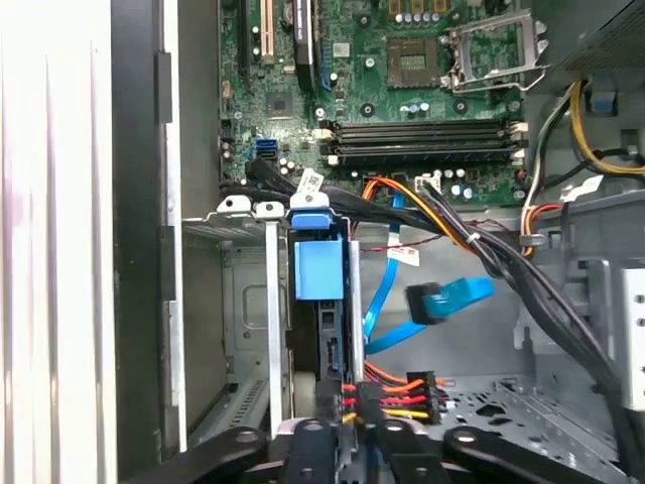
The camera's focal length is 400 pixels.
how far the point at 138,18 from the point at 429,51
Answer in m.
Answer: 0.234 m
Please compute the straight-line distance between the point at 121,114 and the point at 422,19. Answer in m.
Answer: 0.264 m
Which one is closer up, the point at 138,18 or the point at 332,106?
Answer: the point at 138,18
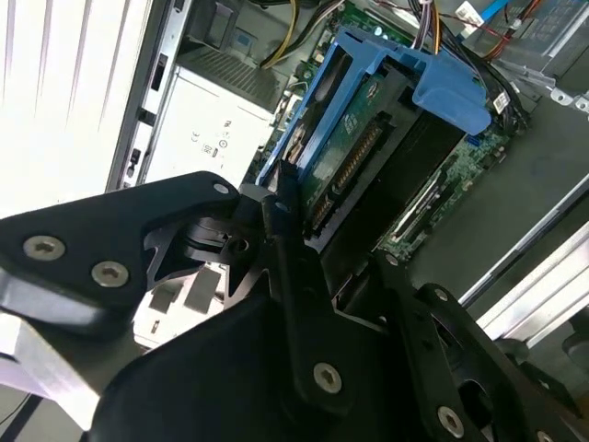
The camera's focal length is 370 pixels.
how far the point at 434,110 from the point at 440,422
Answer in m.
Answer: 0.075 m
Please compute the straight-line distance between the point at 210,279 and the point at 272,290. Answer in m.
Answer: 0.396 m
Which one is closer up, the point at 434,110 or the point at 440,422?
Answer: the point at 440,422
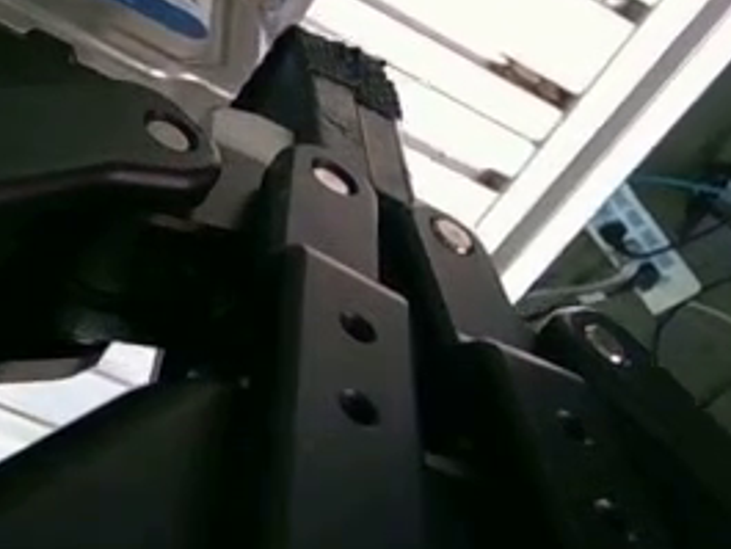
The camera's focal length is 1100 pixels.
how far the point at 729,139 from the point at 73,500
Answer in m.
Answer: 1.409 m
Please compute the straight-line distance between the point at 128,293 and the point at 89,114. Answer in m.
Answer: 0.018 m
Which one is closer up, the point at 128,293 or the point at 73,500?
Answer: the point at 73,500
